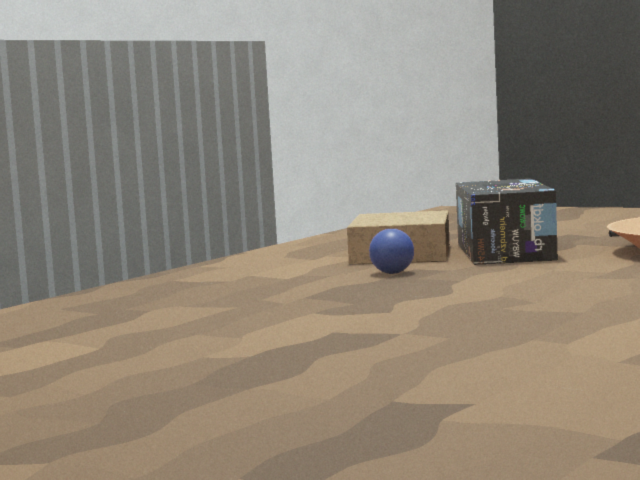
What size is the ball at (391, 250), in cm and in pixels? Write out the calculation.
Physical span ≈ 3.8 cm
Edges: (391, 229), (391, 273)
Apparent span = 273 − 229 = 44 px
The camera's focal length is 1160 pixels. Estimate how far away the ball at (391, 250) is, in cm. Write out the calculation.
Distance from the camera = focal length × physical span / apparent span = 1160 × 3.8 / 44 = 100.2 cm
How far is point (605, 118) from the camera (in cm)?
164.7
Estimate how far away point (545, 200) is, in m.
1.044
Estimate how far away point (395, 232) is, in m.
1.016
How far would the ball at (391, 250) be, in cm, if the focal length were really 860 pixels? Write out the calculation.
Distance from the camera = focal length × physical span / apparent span = 860 × 3.8 / 44 = 74.3 cm
